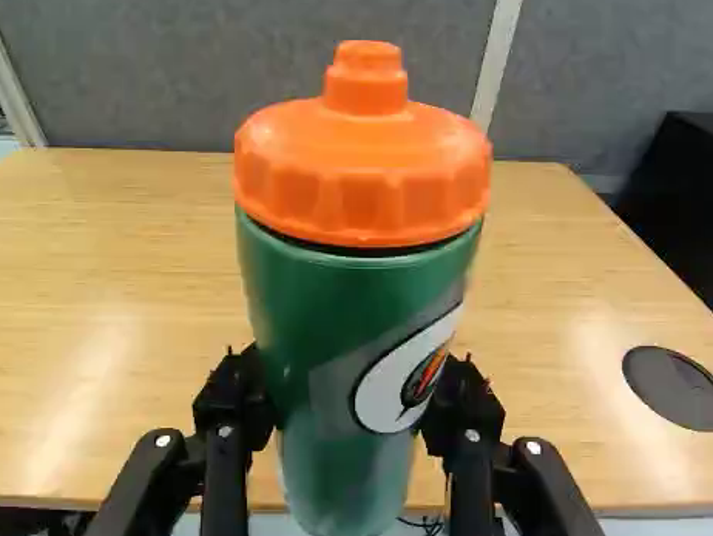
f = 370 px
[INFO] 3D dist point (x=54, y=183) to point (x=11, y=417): 46 cm
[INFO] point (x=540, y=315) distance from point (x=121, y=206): 60 cm
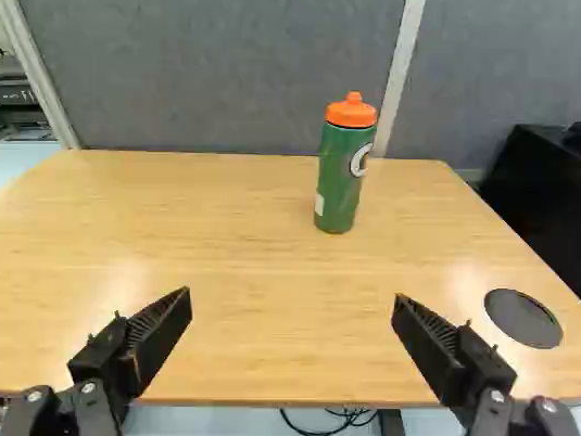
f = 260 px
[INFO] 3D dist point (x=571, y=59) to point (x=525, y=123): 16 cm
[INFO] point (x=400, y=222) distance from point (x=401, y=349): 26 cm
